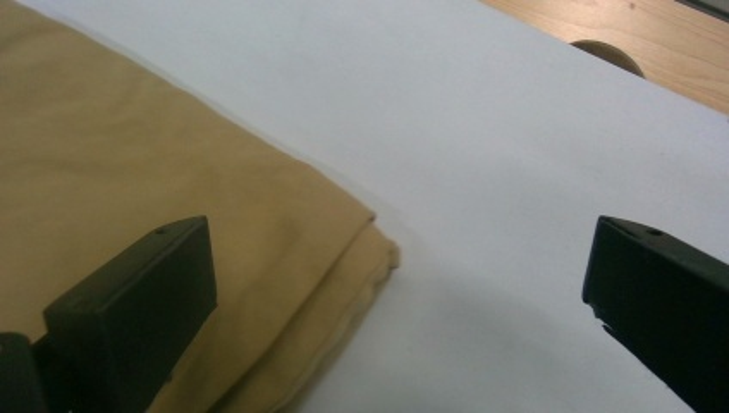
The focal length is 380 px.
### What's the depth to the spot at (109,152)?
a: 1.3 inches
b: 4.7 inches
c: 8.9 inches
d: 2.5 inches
b

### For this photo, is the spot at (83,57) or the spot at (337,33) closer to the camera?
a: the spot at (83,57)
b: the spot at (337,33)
a

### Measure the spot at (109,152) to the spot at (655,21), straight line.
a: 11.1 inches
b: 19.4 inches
a

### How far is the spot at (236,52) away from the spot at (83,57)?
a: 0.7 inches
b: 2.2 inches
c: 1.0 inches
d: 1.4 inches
b

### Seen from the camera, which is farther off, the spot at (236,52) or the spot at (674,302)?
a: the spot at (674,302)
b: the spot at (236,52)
b

